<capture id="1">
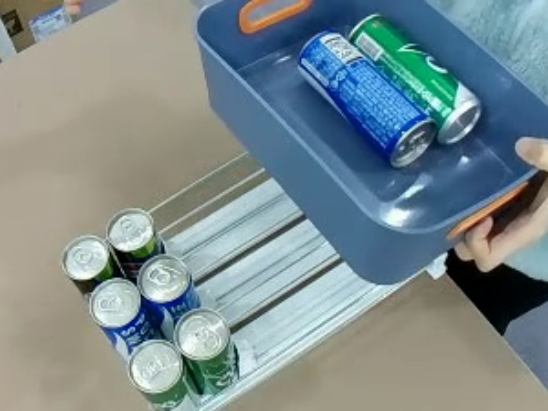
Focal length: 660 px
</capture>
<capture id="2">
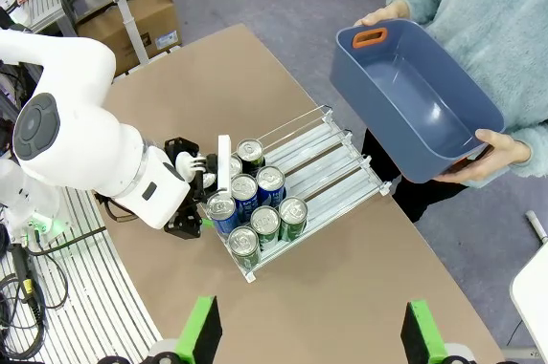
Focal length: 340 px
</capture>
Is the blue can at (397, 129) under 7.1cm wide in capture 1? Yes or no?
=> Yes
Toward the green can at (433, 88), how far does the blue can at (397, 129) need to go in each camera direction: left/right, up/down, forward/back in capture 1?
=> 3.5cm right, 3.9cm up, 1.7cm forward
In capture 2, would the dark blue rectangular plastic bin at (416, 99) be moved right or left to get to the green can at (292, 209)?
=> Left
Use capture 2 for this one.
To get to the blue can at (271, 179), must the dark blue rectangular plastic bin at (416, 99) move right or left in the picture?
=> Left
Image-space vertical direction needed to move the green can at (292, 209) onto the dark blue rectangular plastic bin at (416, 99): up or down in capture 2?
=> Up
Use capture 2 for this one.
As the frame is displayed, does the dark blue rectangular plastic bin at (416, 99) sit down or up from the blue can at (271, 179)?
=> Up
